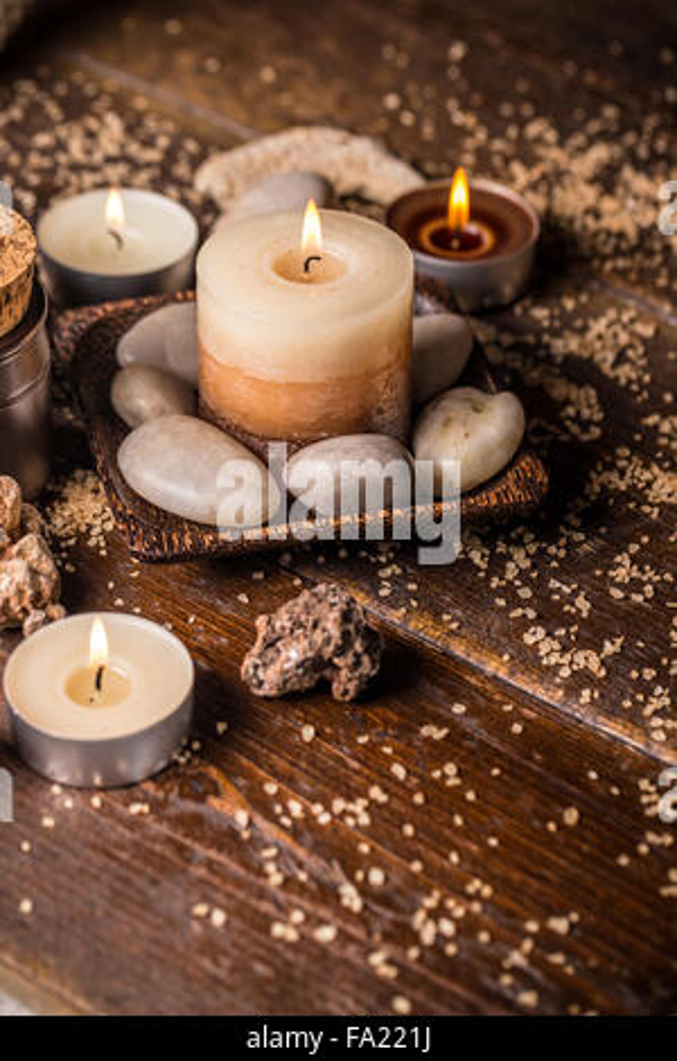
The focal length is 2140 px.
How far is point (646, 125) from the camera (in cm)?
63.8
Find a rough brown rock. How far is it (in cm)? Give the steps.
Position in the image: (314, 646)
Edges: (242, 664), (375, 630)
Size in the image = sqrt((375 - 242)**2 + (664 - 630)**2) = 137 px
True size ~ 2.8 cm
Distance = focal length * true size / size in the image = 2140 * 2.8 / 137 = 43.7 cm
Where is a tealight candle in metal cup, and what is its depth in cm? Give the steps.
Position in the image: (116, 247)
Edges: (41, 253), (197, 238)
Size in the image = sqrt((197 - 41)**2 + (253 - 238)**2) = 157 px
True size ~ 4.0 cm
Distance = focal length * true size / size in the image = 2140 * 4.0 / 157 = 54.5 cm
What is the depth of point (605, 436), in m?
0.52
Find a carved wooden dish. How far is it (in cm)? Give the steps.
Position in the image: (192, 538)
Edges: (84, 416), (540, 502)
Size in the image = sqrt((540 - 84)**2 + (502 - 416)**2) = 464 px
True size ~ 10.1 cm
Distance = focal length * true size / size in the image = 2140 * 10.1 / 464 = 46.6 cm
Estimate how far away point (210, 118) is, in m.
0.63
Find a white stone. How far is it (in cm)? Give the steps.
Position in the image: (197, 472)
Edges: (125, 441), (276, 506)
Size in the image = sqrt((276 - 125)**2 + (506 - 441)**2) = 164 px
True size ~ 3.5 cm
Distance = focal length * true size / size in the image = 2140 * 3.5 / 164 = 45.7 cm
